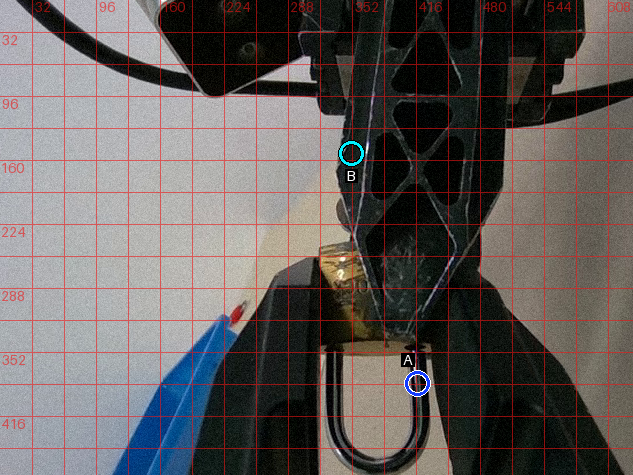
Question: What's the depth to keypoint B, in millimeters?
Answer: 79

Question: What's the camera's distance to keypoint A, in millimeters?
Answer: 79

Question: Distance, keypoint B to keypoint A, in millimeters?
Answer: 42

